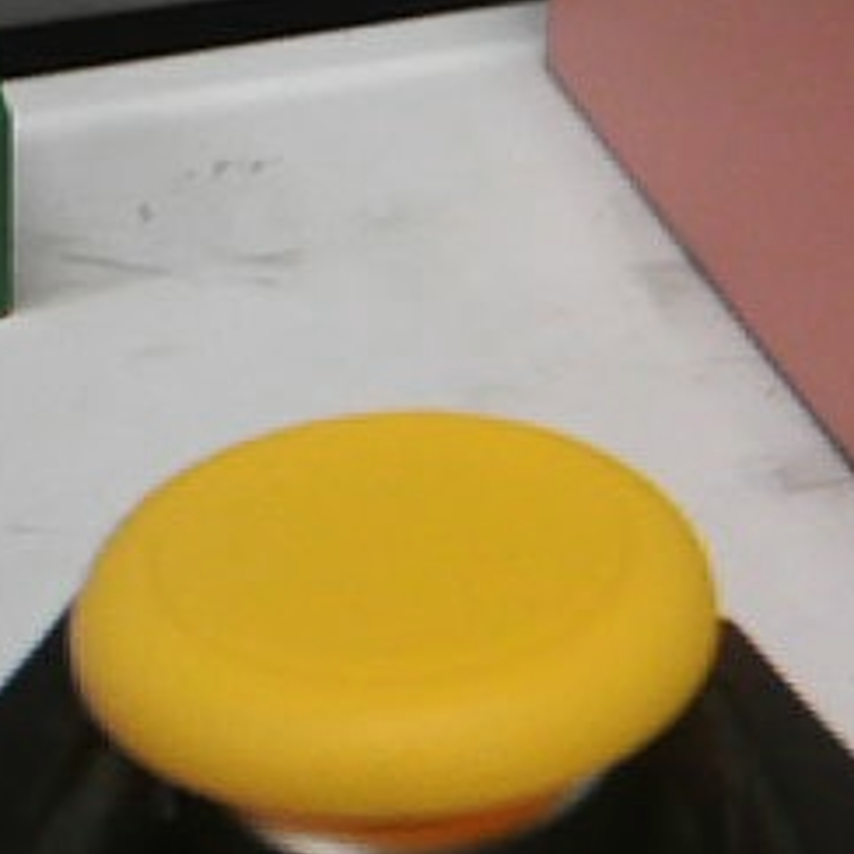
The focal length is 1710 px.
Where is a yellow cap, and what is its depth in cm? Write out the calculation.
Location: (372, 621)
Opposite edges: (74, 635), (711, 601)
Size in pixels = sqrt((711 - 74)**2 + (635 - 601)**2) = 638 px
Physical size ~ 3.6 cm
Depth = focal length * physical size / size in pixels = 1710 * 3.6 / 638 = 9.6 cm
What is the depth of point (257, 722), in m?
0.09
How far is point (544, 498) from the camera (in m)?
0.11
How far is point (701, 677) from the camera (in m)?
0.10
